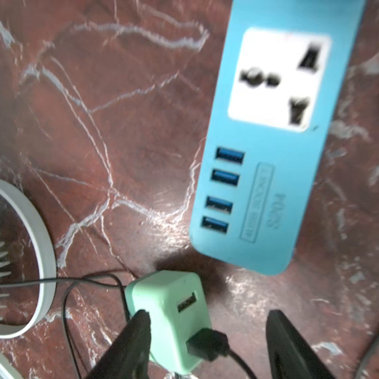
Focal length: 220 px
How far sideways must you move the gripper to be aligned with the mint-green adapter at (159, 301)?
23 millimeters left.

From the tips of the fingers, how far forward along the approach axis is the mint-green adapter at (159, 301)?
10 millimeters.

